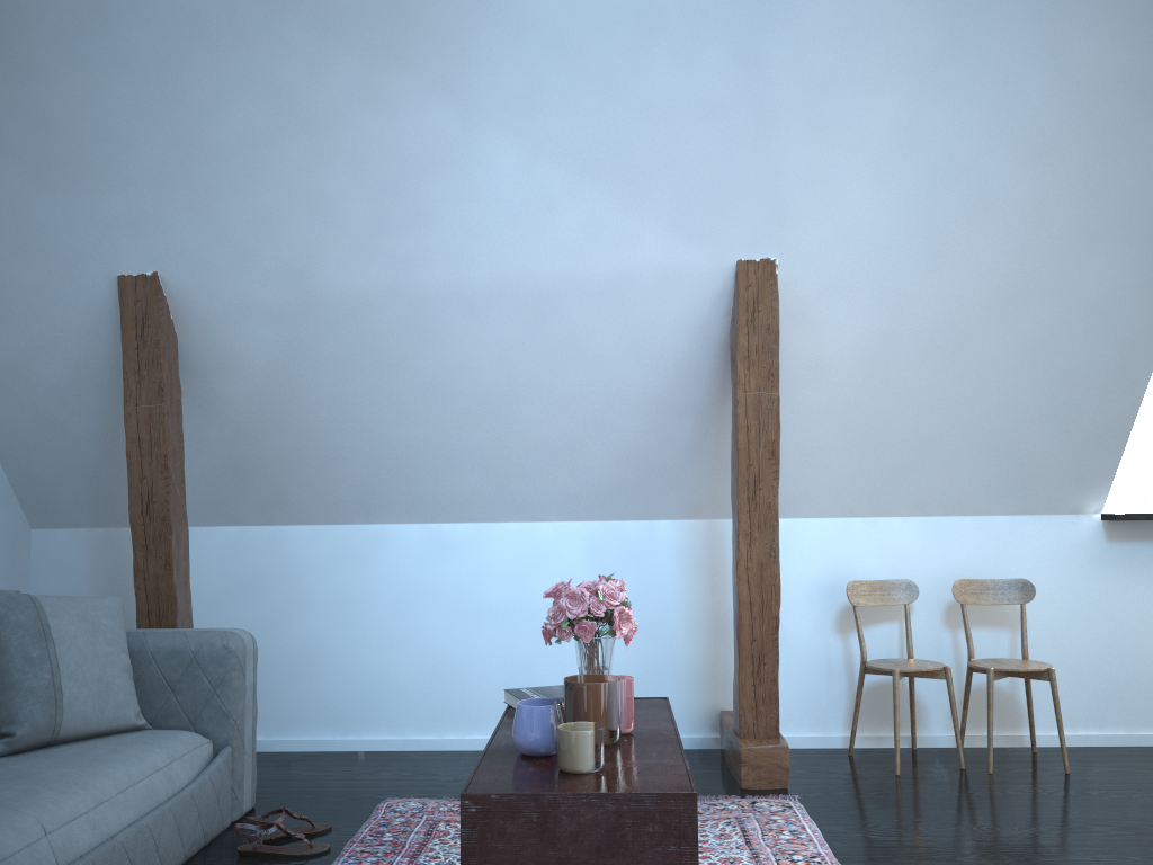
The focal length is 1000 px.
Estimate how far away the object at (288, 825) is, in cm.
310.1
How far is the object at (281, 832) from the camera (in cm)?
294.3
